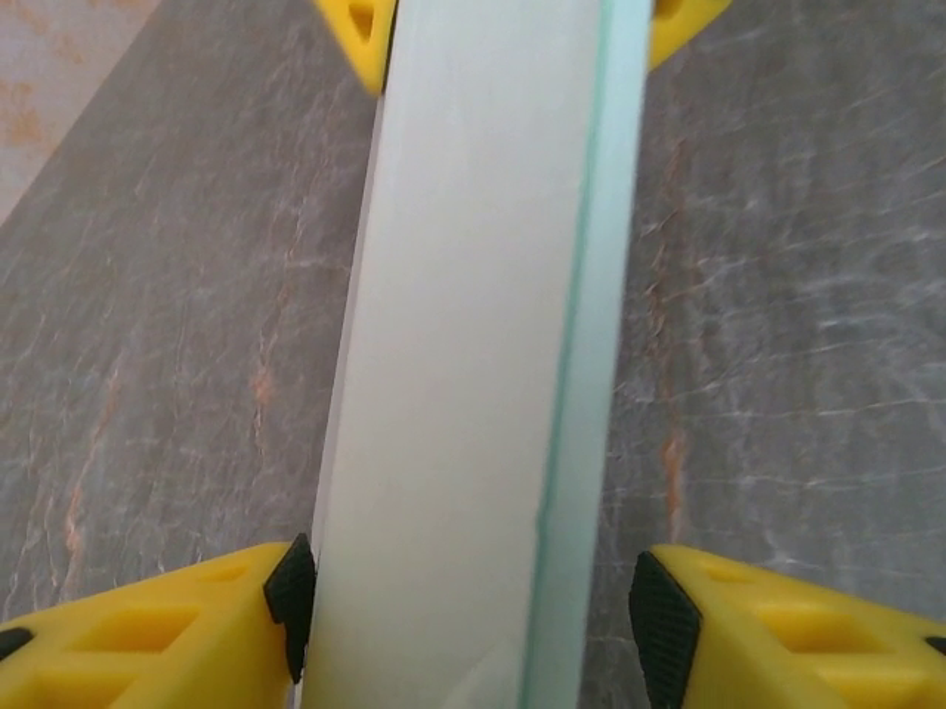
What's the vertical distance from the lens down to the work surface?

It's 17.2cm up.

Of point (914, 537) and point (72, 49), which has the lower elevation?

It's point (914, 537).

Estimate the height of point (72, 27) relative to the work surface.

It's 3.5cm up.

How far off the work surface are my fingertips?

The tips are 8.1cm up.

